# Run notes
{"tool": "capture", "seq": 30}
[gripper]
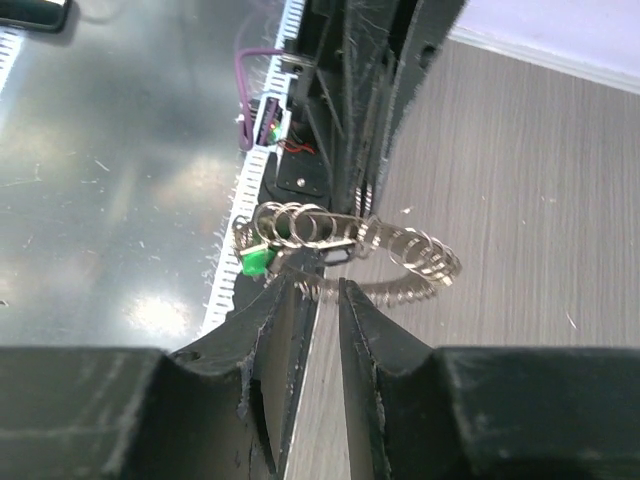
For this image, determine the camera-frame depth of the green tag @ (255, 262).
8.7 in
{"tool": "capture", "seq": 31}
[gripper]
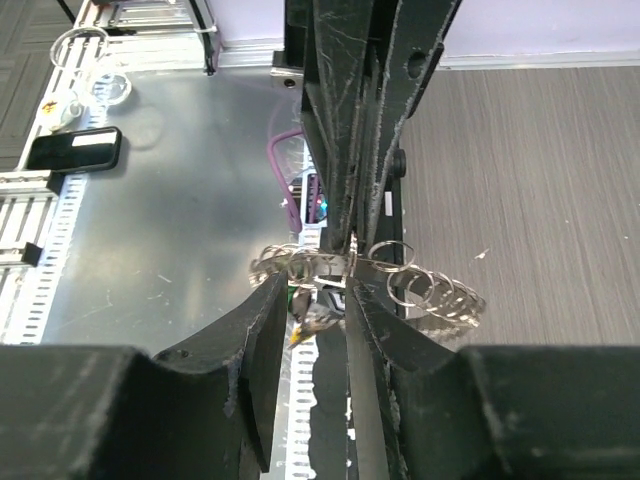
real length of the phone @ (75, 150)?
6.0 in
